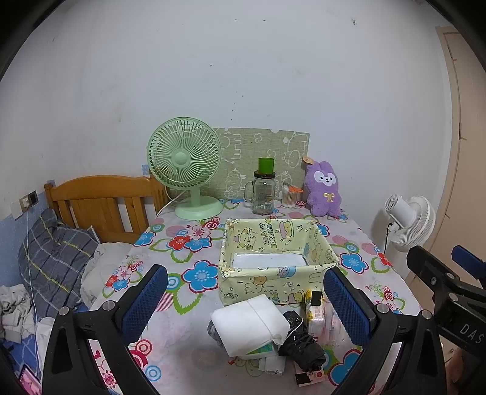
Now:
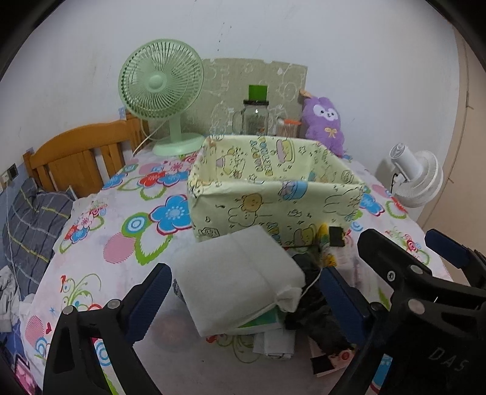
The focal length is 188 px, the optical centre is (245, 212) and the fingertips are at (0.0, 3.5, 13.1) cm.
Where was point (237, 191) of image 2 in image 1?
[251, 274]
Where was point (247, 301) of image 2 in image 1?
[256, 338]
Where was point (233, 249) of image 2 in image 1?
[248, 310]
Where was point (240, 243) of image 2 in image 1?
[252, 306]
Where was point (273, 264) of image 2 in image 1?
[271, 318]
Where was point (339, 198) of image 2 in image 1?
[319, 274]
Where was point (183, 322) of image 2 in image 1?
[213, 352]
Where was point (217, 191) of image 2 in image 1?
[239, 275]
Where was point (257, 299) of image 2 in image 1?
[262, 337]
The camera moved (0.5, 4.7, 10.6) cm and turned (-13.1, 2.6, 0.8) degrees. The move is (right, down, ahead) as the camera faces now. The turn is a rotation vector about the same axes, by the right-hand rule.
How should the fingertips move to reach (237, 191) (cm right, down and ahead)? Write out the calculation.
Same point in image 1: (251, 274)
Lens distortion: too large to triangulate
Estimated depth ~ 16.8 cm
Right of the camera = (x - centre x) * depth / focal length = (237 - 245) * 16.8 / 188 = -0.7 cm
Down from the camera = (y - centre y) * depth / focal length = (191 - 212) * 16.8 / 188 = -1.9 cm
Offset = (right, down, depth) - fingertips = (-0.7, -1.9, 16.8) - (0.0, 3.5, 13.1) = (-0.7, -5.4, 3.7) cm
Between the fingers? no
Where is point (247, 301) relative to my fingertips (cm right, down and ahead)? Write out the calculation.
Same point in image 1: (256, 338)
Lens distortion: too large to triangulate
Estimated depth ~ 11.5 cm
Right of the camera ~ 0.1 cm
Down from the camera ~ 6.0 cm
Offset = (right, down, depth) - fingertips = (0.1, 6.0, 11.5) - (0.0, 3.5, 13.1) = (0.1, 2.5, -1.6) cm
Between the fingers? no
